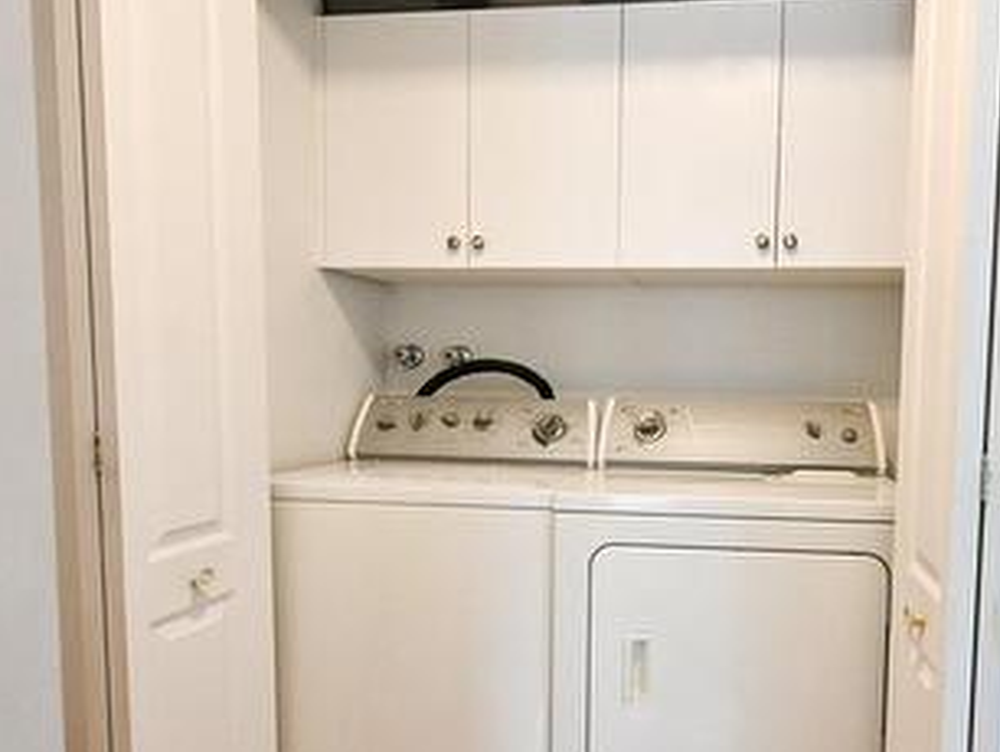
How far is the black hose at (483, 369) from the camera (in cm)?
244.1
